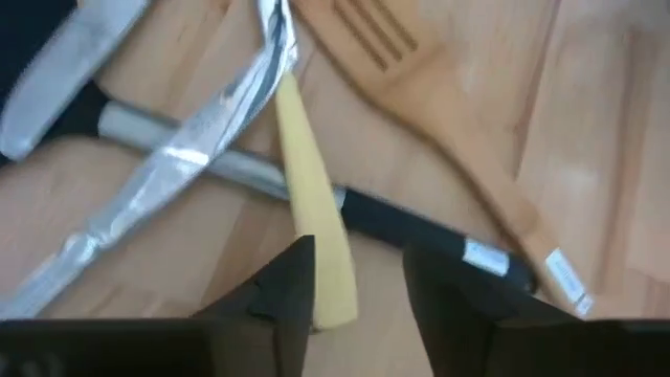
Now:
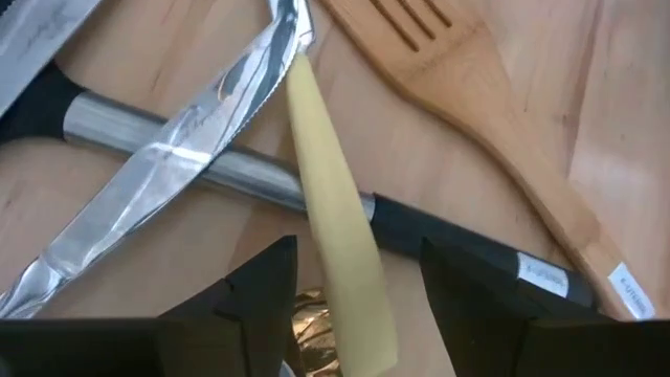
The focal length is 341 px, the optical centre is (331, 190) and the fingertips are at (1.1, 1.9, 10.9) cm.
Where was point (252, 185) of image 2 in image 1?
[247, 178]
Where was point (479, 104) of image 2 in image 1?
[439, 115]
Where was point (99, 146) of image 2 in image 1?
[127, 144]
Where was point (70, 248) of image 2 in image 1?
[105, 220]
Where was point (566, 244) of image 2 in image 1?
[511, 232]
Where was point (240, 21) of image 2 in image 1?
[240, 42]
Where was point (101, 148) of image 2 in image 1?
[127, 146]
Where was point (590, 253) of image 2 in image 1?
[531, 240]
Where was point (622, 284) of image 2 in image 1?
[557, 266]
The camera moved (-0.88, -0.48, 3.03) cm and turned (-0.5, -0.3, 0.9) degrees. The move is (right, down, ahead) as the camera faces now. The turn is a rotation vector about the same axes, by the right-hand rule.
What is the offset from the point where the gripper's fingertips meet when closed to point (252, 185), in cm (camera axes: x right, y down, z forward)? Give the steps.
In image 1: (247, 178)
Lens distortion: small
Without the rotation = (247, 178) rotated by (0.5, 0.3, -0.9) degrees = (249, 176)
Disparity in y = 176 − 185 = -9 px, too small to triangulate
Estimated depth ≈ 11.7 cm
Right of the camera = (x − centre x) × depth ÷ focal length = (252 − 331) × 11.7 ÷ 341 = -2.7 cm
Down from the camera = (y − centre y) × depth ÷ focal length = (185 − 190) × 11.7 ÷ 341 = -0.2 cm
Offset = (right, down, depth) − fingertips = (-2.7, -0.2, 11.7) − (1.1, 1.9, 10.9) = (-3.8, -2.1, 0.8) cm
Between the fingers? maybe
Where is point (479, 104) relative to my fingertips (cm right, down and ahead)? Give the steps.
In image 1: (439, 115)
Lens distortion: small
Without the rotation = (439, 115) rotated by (0.5, 0.3, -0.9) degrees = (440, 110)
Disparity in x = 440 − 479 = -39 px
Pixels from centre = 440 − 331 = 109 px
Depth = (focal length × move right − pixels from centre × move ahead) ÷ disparity = (341 × (-0.88) − 109 × 3.03) ÷ (-39) = (-300.08 − 330.27) ÷ (-39) = -630.35 ÷ (-39) = 16.2 cm
Right of the camera = (x − centre x) × depth ÷ focal length = (479 − 331) × 16.2 ÷ 341 = 7.0 cm
Down from the camera = (y − centre y) × depth ÷ focal length = (104 − 190) × 16.2 ÷ 341 = -4.1 cm
Offset = (right, down, depth) − fingertips = (7.0, -4.1, 16.2) − (1.1, 1.9, 10.9) = (5.9, -6.0, 5.3) cm
Between the fingers? no
